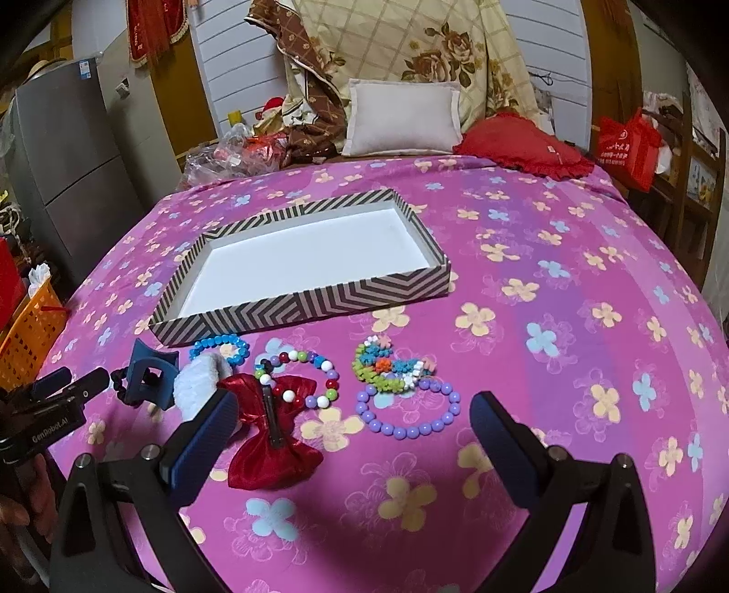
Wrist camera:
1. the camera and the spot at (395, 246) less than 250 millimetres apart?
no
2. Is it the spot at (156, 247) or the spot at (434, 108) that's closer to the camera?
the spot at (156, 247)
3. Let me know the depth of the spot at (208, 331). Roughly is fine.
about 268 millimetres
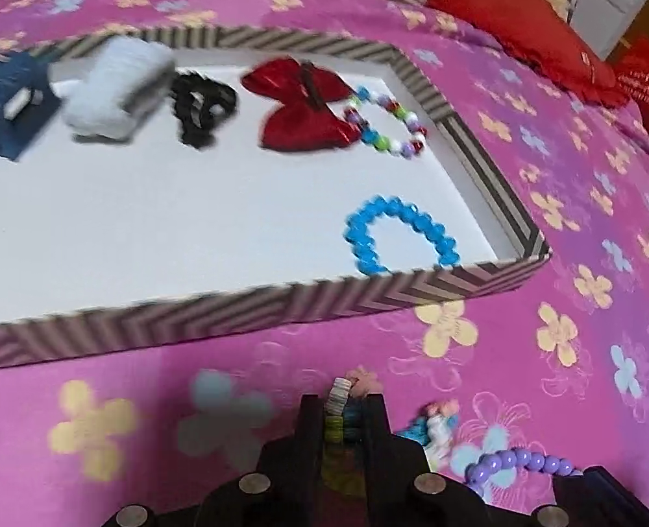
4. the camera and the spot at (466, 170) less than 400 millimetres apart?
yes
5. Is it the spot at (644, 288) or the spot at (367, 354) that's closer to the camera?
the spot at (367, 354)
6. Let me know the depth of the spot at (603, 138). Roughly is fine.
about 462 millimetres
